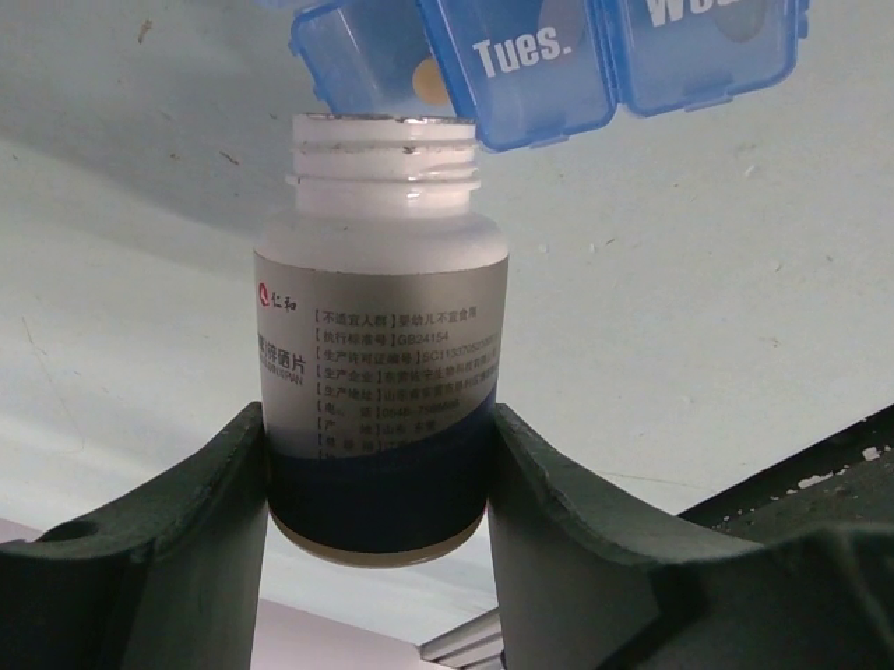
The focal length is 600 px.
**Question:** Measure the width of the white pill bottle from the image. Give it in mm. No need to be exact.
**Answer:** roughly 46 mm

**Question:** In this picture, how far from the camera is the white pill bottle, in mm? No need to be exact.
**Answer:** roughly 100 mm

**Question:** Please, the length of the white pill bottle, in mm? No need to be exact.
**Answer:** roughly 84 mm

